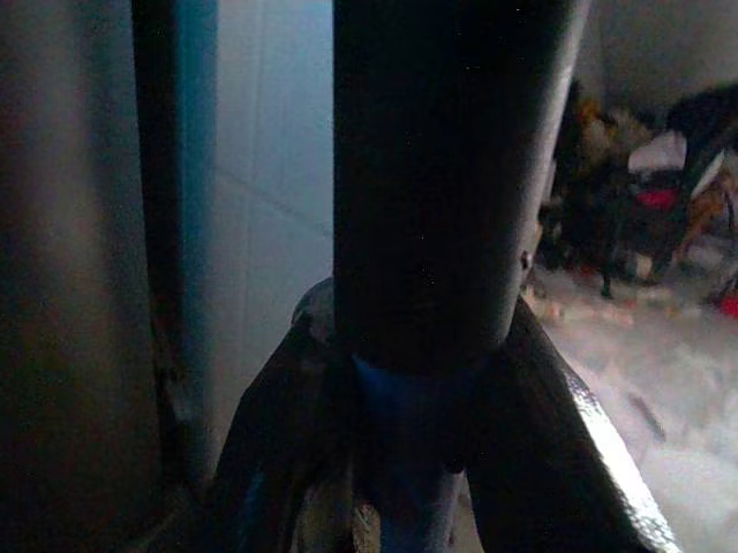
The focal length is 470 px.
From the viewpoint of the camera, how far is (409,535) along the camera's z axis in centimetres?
8.5

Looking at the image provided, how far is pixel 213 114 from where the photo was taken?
24.44 inches

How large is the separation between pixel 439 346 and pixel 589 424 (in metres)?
0.021

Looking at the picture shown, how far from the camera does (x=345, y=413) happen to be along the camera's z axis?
0.061 metres

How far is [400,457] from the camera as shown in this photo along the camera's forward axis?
74 millimetres

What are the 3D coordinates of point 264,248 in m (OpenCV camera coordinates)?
(-0.136, -0.033, 0.599)

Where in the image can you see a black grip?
(432, 173)

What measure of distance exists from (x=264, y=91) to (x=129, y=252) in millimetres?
279

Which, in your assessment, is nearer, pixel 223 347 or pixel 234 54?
pixel 234 54

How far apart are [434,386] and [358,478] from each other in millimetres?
21

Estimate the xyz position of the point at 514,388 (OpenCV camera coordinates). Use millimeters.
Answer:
(20, 16, 64)

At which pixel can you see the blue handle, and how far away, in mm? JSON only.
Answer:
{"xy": [406, 484], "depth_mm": 78}

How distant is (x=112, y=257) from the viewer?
23.56 inches

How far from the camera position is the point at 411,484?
7.8 centimetres

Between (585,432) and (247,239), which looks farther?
(247,239)

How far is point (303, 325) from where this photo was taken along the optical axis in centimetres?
6.8

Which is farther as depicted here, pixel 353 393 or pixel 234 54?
pixel 234 54

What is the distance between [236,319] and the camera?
0.698m

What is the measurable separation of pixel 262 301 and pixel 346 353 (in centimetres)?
58.3
